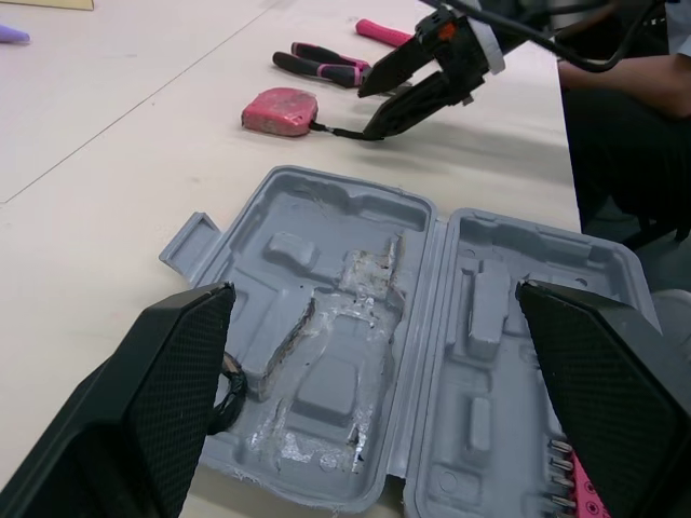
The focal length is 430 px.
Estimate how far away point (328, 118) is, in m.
0.396
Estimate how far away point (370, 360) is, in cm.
21.6
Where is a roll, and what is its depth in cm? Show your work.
Position in the image: (229, 395)
Endpoints: (223, 430), (237, 363)
Apparent span = √((237 - 223)² + (430 - 363)²) = 68 px
Actual span ≈ 3.0 cm
Distance from the camera = focal length · actual span / apparent span = 430 · 3.0 / 68 = 19.0 cm
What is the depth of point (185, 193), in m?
0.308
